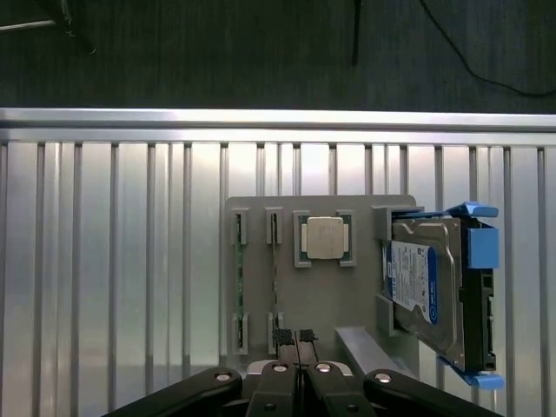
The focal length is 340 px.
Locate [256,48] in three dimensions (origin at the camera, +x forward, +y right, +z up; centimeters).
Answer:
(124.9, -7.6, 60.3)

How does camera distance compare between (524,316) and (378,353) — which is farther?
(524,316)

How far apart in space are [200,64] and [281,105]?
1.085 ft

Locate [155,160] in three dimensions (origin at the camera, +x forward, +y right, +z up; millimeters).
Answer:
(373, -133, 57)

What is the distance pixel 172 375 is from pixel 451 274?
299 mm

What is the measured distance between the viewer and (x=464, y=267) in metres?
0.222

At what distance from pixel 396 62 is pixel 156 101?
2.943 ft

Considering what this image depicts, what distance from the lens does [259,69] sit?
1.245 meters

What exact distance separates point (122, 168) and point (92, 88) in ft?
3.451

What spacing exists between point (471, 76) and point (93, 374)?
4.889 ft

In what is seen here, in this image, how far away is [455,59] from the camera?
1.292 meters

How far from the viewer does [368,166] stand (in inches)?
15.12

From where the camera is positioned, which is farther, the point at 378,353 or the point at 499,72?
the point at 499,72

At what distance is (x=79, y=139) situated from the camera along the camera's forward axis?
0.370 meters

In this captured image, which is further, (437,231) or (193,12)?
(193,12)

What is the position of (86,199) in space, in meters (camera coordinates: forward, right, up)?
(0.369, -0.207, 0.014)

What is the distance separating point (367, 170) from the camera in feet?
1.259

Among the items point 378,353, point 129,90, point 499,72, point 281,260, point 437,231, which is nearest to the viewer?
point 437,231

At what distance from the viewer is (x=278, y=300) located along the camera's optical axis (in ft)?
1.191

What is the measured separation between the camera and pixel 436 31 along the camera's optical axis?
129.3 centimetres

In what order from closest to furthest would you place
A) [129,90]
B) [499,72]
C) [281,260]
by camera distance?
[281,260] < [129,90] < [499,72]

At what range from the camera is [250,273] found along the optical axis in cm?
36.3

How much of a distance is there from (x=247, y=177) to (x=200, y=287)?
130mm
